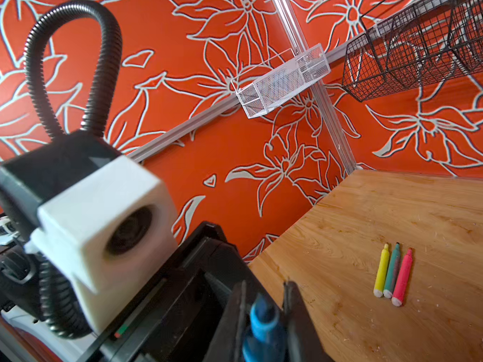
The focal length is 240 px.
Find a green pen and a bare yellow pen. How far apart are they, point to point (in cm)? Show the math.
Green pen: pixel (394, 265), depth ≈ 45.5 cm
Bare yellow pen: pixel (380, 281), depth ≈ 44.0 cm
Gap in the image plane ≈ 4.1 cm
Depth gap = 45.5 - 44.0 = 1.5 cm
Total distance = √(gap in the image plane² + depth gap²) = √(4.1² + 1.5²) = 4.4 cm
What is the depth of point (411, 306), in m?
0.388
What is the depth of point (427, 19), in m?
0.488
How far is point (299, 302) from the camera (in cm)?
7.7
